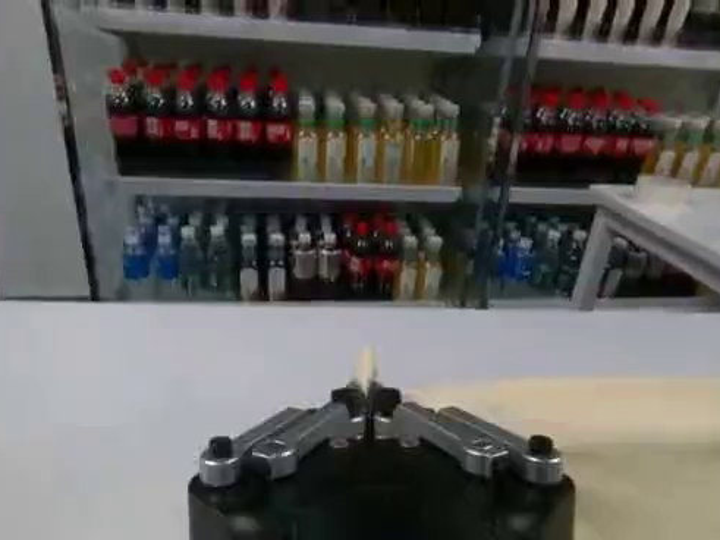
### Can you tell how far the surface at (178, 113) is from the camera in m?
around 1.10 metres

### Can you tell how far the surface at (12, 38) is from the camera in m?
around 1.45 metres

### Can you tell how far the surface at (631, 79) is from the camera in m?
around 1.55 metres

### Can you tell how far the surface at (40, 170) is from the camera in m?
around 1.61 metres

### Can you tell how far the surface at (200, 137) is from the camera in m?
around 1.12 metres

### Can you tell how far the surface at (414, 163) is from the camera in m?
around 1.25 metres

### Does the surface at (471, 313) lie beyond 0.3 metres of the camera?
yep

